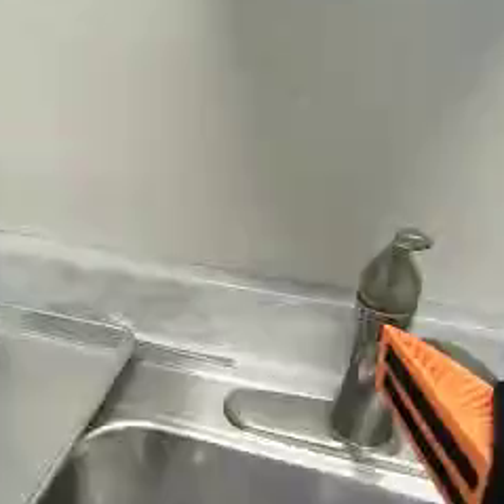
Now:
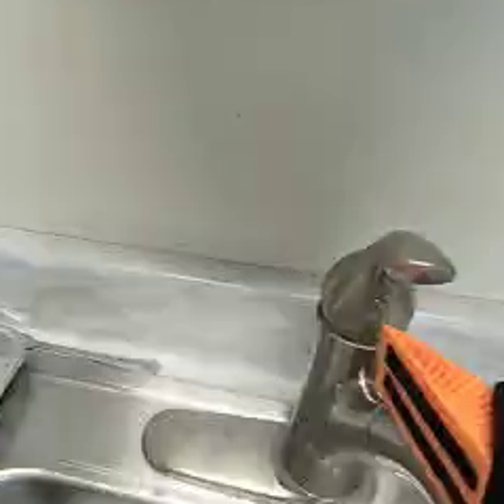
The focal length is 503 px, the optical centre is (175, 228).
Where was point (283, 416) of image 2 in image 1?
[330, 397]
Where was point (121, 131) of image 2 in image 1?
[218, 182]
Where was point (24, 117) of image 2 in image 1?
[151, 171]
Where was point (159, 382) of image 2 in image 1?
[234, 371]
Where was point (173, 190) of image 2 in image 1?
[252, 225]
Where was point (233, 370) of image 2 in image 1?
[290, 365]
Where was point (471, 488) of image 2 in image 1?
on the gripper
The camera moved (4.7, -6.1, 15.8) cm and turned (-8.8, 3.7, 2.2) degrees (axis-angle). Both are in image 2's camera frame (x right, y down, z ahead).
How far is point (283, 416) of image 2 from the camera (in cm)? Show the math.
Same point in image 1: (330, 397)
Lens distortion: small
Corrected for the turn = (330, 397) rotated by (8.8, -3.7, -2.2) degrees = (295, 307)
Shift in y = 307 - 416 = -109 px
Pixels from centre = 307 - 228 = 79 px
Depth = (focal length * move down - pixels from centre * move ahead) / shift = (503 * (-6.1) - 79 * 15.8) / (-109) = (-3068.3 - 1248.2) / (-109) = -4316.5 / (-109) = 39.6 cm
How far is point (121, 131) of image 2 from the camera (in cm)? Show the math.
Same point in image 1: (218, 182)
Lens distortion: small
Corrected for the turn = (218, 182) rotated by (8.8, -3.7, -2.2) degrees = (183, 102)
Shift in x = 183 - 121 = 62 px
Pixels from centre = 183 - 175 = 8 px
Depth = (focal length * move right - pixels from centre * move ahead) / shift = (503 * 4.7 - 8 * 15.8) / 62 = (2364.1 - 126.4) / 62 = 2237.7 / 62 = 36.1 cm
